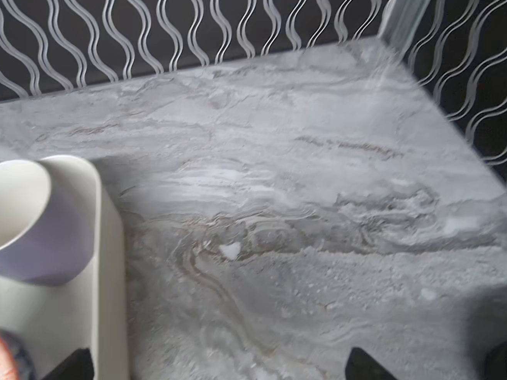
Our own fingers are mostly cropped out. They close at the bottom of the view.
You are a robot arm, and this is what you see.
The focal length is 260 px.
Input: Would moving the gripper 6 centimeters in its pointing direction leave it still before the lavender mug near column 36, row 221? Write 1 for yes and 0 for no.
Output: 1
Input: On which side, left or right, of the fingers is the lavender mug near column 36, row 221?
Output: Left
